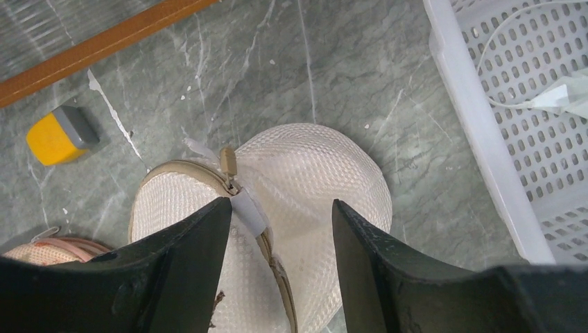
The straight-line distance between the gripper tips and the yellow block at x=54, y=149 is 26.0cm.
